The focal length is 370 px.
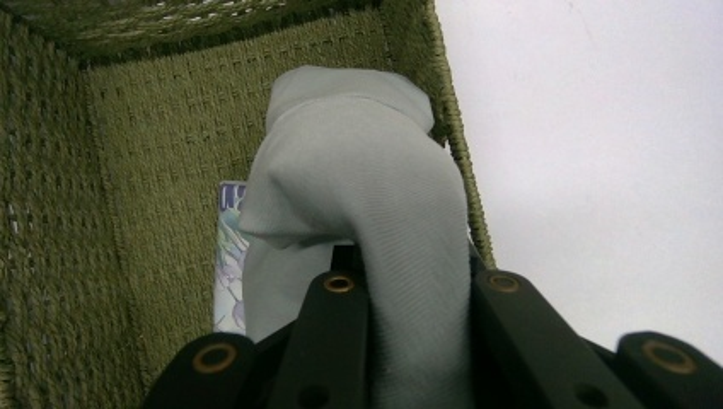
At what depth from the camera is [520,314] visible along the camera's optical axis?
0.07m

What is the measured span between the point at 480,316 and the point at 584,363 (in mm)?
22

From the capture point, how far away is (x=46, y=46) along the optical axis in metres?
0.26

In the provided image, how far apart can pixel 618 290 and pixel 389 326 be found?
326 mm

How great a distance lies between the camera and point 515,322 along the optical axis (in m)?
0.06

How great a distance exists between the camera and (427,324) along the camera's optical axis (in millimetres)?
72

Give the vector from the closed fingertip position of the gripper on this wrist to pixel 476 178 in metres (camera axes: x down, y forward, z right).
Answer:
(-0.030, 0.200, 0.088)

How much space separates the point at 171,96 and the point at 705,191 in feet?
1.51

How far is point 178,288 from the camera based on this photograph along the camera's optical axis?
29.2 centimetres

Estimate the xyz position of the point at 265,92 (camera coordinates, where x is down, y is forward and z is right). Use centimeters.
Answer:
(-9.1, 30.1, -7.9)

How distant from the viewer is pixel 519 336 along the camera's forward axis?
0.06 meters

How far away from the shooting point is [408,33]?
9.49 inches

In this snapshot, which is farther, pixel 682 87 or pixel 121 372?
pixel 682 87

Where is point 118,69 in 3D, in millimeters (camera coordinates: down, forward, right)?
(-110, 296, -196)

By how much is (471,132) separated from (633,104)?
0.15 meters

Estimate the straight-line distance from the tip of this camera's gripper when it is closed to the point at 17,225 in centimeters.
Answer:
21.9

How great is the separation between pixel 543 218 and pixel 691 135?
0.507 ft

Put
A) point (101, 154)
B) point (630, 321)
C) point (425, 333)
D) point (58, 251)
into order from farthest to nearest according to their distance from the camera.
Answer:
point (630, 321) → point (101, 154) → point (58, 251) → point (425, 333)

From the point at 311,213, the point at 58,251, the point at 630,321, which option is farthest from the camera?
the point at 630,321

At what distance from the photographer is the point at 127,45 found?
28.2 centimetres

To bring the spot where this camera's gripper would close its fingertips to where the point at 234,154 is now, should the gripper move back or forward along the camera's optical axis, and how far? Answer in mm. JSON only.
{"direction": "forward", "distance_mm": 184}

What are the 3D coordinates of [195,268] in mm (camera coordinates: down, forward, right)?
(51, 293, -132)

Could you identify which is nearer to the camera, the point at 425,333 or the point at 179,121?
the point at 425,333

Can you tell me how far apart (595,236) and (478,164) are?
11.9 cm

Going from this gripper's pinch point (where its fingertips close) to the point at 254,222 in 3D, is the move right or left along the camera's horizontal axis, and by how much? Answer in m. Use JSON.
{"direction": "left", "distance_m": 0.042}

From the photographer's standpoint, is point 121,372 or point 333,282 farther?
point 121,372

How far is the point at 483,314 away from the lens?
0.239 feet
